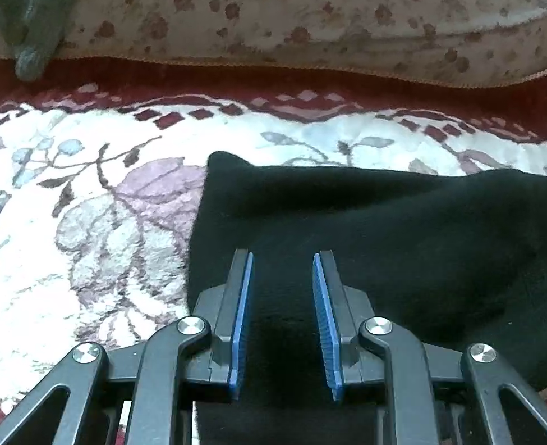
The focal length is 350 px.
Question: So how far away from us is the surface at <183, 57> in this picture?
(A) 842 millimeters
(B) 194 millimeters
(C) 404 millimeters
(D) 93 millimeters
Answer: (C) 404 millimeters

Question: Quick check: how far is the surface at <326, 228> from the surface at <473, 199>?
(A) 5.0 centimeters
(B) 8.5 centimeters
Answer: (B) 8.5 centimeters

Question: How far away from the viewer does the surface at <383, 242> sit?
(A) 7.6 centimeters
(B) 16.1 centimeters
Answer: (B) 16.1 centimeters

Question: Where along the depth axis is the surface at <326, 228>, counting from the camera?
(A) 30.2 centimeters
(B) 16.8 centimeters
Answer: (B) 16.8 centimeters

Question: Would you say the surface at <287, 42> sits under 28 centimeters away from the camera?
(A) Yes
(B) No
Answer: (B) No

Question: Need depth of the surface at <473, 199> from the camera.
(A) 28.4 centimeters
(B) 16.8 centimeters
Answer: (B) 16.8 centimeters

